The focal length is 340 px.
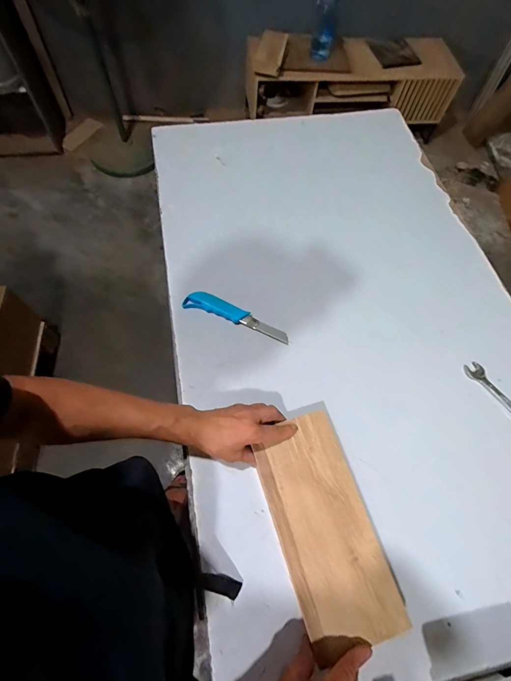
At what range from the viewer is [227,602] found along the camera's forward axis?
0.477 m

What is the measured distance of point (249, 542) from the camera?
51.2cm

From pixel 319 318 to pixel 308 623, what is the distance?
479 mm

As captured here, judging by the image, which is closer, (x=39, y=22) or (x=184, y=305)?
(x=184, y=305)

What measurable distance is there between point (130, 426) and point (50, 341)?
49.34 inches

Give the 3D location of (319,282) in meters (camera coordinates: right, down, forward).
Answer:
(0.130, -0.119, 0.701)

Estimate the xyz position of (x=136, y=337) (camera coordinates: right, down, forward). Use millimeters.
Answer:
(-637, -15, 1841)

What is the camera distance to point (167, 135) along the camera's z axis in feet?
2.778

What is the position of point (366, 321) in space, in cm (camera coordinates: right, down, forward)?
(22.4, -3.8, 69.3)

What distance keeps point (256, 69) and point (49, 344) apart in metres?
1.630

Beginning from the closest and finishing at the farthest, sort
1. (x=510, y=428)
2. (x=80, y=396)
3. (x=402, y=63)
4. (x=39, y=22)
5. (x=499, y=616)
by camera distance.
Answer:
1. (x=80, y=396)
2. (x=499, y=616)
3. (x=510, y=428)
4. (x=39, y=22)
5. (x=402, y=63)

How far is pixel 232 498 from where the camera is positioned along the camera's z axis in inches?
21.00

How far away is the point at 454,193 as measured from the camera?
2.233 meters

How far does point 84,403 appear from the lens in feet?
1.420

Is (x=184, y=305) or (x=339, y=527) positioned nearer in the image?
(x=339, y=527)

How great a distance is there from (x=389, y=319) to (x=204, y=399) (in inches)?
15.89

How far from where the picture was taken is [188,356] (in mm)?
635

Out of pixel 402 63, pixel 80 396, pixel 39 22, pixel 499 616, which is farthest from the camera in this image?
pixel 402 63

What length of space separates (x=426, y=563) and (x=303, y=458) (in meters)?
0.249

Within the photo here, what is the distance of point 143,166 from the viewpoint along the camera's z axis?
2.108 meters

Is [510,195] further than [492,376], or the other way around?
[510,195]

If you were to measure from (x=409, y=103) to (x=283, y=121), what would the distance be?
157.7 cm

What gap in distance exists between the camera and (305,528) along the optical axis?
1.601ft
